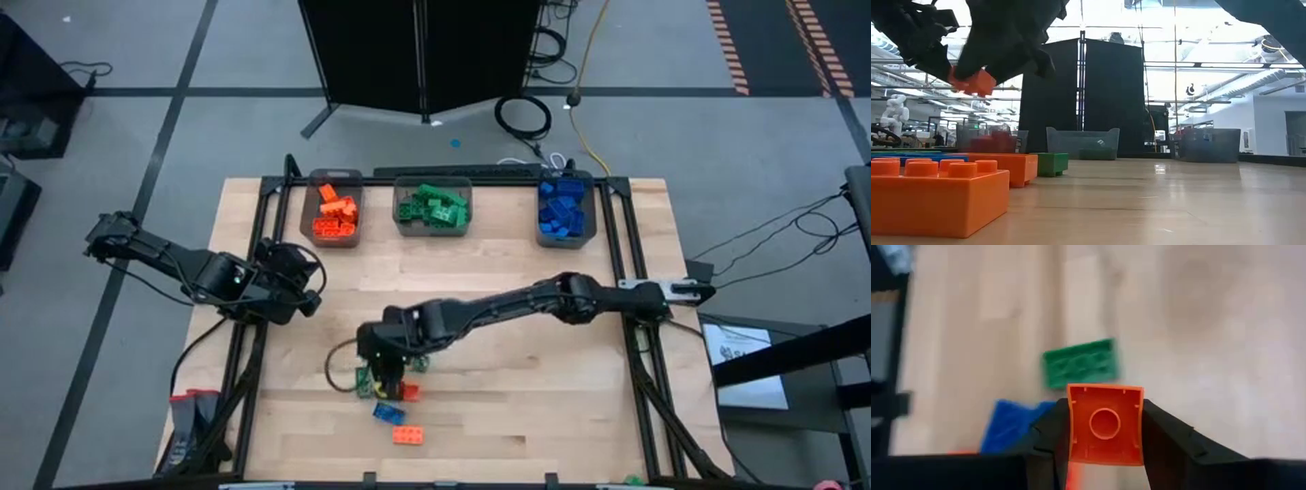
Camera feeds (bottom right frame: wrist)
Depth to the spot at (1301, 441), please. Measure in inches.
6.8 inches
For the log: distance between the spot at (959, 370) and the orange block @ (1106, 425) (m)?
0.200 metres
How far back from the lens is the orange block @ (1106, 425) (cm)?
9.4 centimetres
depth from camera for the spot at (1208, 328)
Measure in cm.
20.0 centimetres
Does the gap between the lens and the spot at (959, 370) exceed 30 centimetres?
nope
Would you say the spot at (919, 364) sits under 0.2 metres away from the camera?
nope
